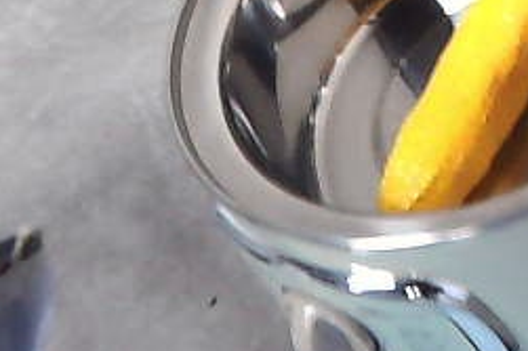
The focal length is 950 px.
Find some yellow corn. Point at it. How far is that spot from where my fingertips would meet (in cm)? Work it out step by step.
Where the fingertips would meet: at (384, 256), depth ≈ 13.4 cm
Yellow corn: at (510, 38), depth ≈ 39.2 cm
Ahead = object depth − fingertip depth = 39.2 − 13.4 = 25.8 cm
Right of the fingertips ≈ 5.2 cm
Down from the fingertips ≈ -4.0 cm
Distance = √(ahead² + right² + down²) = √(25.8² + 5.2² + (-4.0)²) = 26.6 cm
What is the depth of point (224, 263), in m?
0.492
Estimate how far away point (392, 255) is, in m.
0.298
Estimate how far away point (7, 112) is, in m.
0.647
